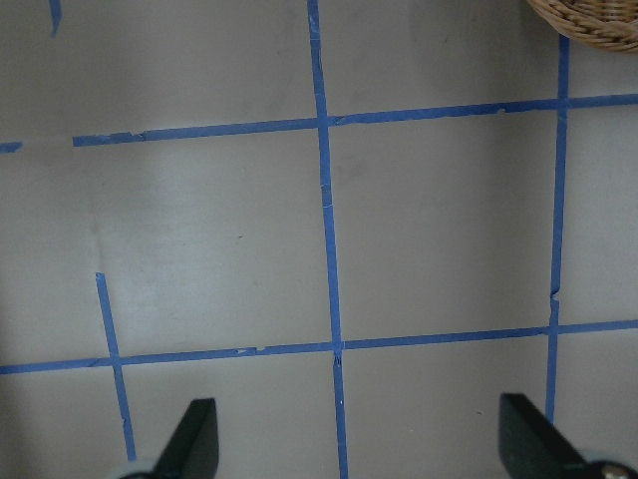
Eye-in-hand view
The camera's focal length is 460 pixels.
* **the spot at (244, 108) distance to camera:** 45.3 centimeters
* **the spot at (130, 259) distance to camera:** 48.7 centimeters
* **the spot at (405, 446) distance to camera:** 53.7 centimeters
* **the spot at (183, 369) distance to camera:** 51.5 centimeters
* **the spot at (148, 109) distance to camera:** 45.3 centimeters
* **the spot at (286, 406) distance to camera:** 52.6 centimeters
* **the spot at (121, 119) distance to camera:** 45.5 centimeters
* **real distance the spot at (244, 108) to the spot at (121, 119):** 12.2 centimeters
